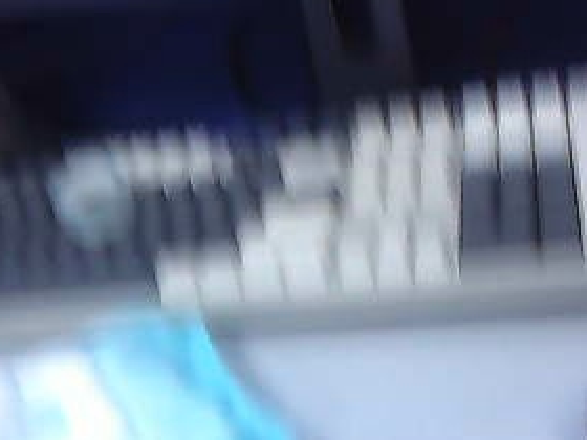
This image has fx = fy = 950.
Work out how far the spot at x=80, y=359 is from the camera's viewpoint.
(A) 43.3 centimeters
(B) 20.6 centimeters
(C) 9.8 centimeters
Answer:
A
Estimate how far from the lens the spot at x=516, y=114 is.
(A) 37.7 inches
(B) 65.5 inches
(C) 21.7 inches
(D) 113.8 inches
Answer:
C
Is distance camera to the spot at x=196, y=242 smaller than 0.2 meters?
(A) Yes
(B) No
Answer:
B
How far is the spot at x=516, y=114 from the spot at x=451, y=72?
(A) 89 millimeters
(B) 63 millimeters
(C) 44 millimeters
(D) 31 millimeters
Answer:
A
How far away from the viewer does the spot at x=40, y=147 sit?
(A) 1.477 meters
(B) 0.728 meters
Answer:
B
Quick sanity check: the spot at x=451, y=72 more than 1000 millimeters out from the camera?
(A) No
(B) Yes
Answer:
A
